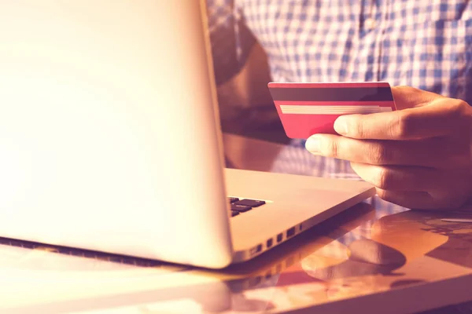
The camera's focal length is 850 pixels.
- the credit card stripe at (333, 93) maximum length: 8.2 centimeters
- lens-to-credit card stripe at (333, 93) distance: 58.1 centimeters
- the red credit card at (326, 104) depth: 59.2 centimeters
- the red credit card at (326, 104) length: 8.1 centimeters
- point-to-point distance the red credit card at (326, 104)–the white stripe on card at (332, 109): 0.9 centimeters
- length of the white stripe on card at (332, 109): 7.8 centimeters
